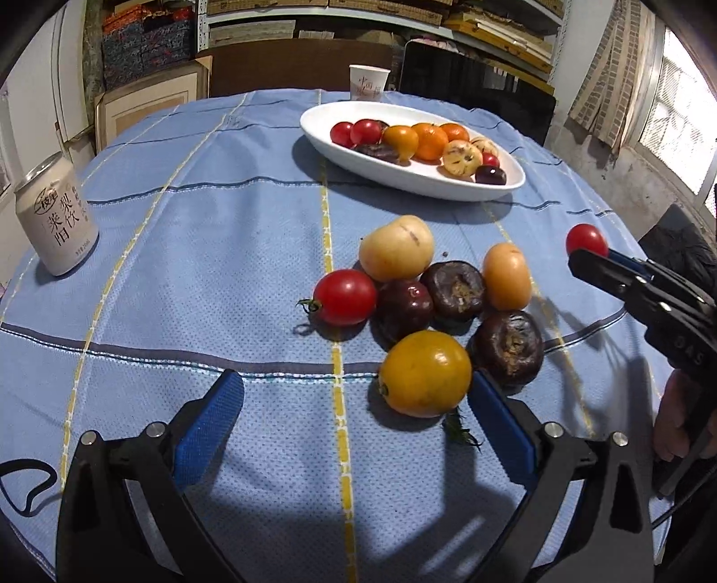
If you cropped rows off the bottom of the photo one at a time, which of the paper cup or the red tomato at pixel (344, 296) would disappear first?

The red tomato

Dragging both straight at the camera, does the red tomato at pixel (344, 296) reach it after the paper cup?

No

